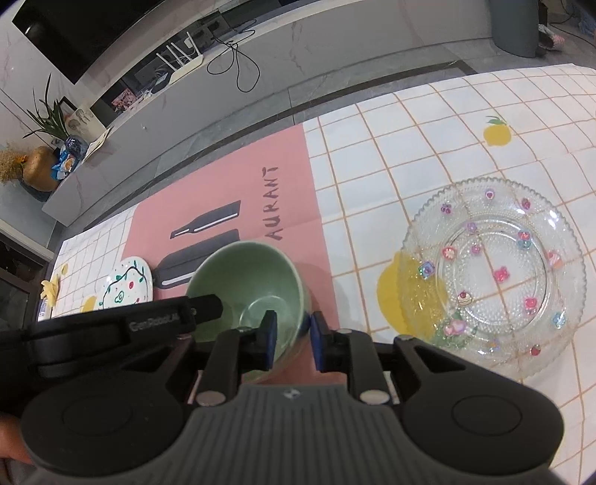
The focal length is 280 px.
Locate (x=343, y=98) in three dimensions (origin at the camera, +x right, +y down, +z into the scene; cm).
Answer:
(19.1, -58.5, 94.2)

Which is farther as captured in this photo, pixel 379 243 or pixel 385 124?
pixel 385 124

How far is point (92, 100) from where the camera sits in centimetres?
116.6

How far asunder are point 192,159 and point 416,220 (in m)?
1.198

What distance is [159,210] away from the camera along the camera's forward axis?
0.356 m

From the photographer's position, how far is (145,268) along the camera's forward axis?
0.294 m

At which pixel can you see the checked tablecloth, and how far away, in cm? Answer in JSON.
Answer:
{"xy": [410, 142], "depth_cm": 23.4}

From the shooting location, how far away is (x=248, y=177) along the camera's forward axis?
12.00 inches

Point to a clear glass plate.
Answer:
(492, 272)

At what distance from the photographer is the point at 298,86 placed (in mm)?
1103

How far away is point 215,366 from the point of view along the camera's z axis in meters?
0.070

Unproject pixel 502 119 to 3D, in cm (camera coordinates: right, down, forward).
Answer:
(21.3, -13.5, 20.1)

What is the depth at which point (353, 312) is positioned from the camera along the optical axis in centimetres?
19.2

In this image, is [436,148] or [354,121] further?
[354,121]

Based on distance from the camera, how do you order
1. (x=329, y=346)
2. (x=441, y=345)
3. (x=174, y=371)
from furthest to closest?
(x=441, y=345) → (x=329, y=346) → (x=174, y=371)

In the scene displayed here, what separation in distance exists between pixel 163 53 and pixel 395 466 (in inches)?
62.02

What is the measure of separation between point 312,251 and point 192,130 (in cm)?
130.2

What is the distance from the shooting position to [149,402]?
50mm

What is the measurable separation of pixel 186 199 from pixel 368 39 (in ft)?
3.688
